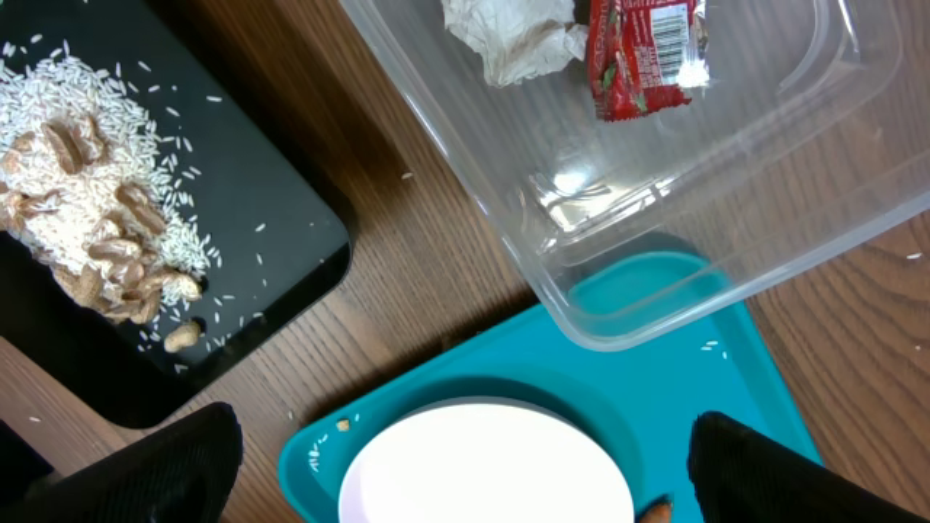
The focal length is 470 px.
Q1. Work out how much the end effector should move sideways and vertically to point at the red wrapper. Give it in centimetres.
A1. right by 7.7 cm / up by 6.8 cm

Q2. How much does the wrist need to advance for the fingertips to be even with the red wrapper? Give it in centimetres.
A2. 14.9 cm

Q3. What's the approach-axis offset to the black tray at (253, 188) from the fingertips? Give it in centimetres.
A3. 17.4 cm

Q4. For alignment with the black tray, is a left correction of the hand required? Write 1 for yes and 0 for no.
A4. 1

